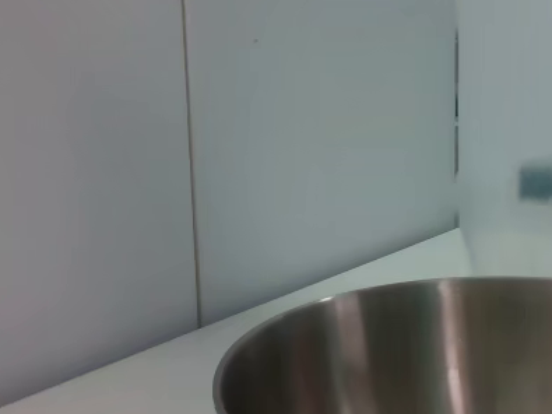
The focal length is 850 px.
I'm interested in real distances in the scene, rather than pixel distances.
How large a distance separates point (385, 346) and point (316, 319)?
37mm

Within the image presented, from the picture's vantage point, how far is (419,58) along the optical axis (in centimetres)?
85.8

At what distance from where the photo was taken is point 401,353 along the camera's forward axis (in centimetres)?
34.4

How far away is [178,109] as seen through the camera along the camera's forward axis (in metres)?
0.616

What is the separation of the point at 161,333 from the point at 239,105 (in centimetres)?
18.3

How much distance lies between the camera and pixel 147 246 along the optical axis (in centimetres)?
61.1

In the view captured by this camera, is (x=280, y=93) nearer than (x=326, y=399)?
No

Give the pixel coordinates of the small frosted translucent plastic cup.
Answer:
[523, 217]

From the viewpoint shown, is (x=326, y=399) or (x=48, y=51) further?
(x=48, y=51)

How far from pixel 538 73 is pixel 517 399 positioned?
23.80 inches

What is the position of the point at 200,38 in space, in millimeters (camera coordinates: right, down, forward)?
(-55, -123, 623)

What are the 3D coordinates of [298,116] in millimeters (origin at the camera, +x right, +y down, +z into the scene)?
(19, -77, 720)

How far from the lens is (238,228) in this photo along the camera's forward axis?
0.681 metres

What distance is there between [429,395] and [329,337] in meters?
0.052

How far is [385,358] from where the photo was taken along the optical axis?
1.121 feet

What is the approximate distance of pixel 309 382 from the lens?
318 millimetres

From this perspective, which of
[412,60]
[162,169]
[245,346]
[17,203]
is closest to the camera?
[245,346]

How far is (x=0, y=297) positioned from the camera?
0.527 metres
